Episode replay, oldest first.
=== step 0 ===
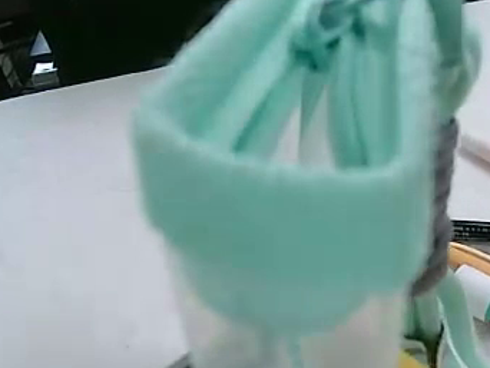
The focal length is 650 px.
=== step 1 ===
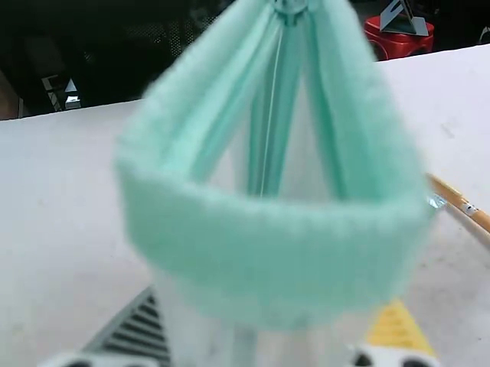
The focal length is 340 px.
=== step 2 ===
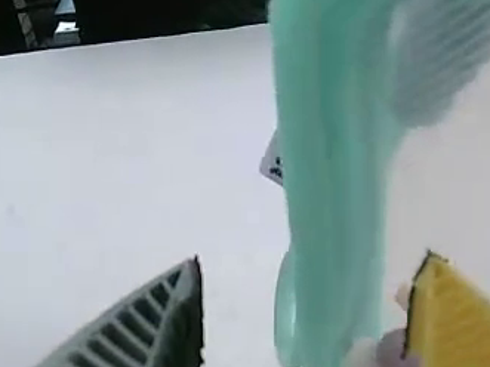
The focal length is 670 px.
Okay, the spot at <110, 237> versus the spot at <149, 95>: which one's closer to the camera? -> the spot at <110, 237>
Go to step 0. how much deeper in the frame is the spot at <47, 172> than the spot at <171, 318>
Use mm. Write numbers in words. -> one hundred millimetres
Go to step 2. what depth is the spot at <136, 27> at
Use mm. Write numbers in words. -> six hundred forty-five millimetres
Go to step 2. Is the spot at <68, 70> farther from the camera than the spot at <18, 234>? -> yes
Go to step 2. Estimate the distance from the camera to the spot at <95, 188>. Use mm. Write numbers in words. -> three hundred sixty millimetres
